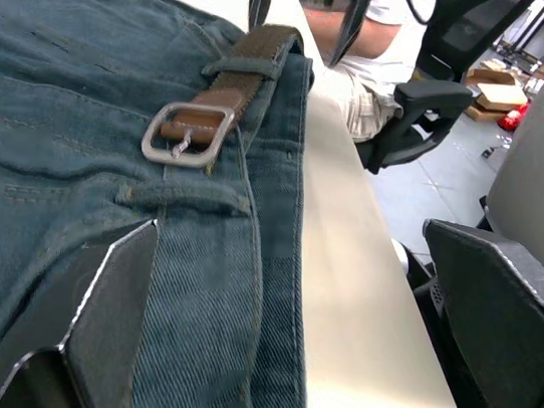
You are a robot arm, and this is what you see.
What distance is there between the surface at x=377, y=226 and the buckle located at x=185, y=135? 5.2 in.
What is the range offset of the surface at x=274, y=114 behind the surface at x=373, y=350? 2.5 in.
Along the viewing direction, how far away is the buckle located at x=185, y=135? 8.0 in.
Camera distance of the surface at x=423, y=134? 38.3 in.
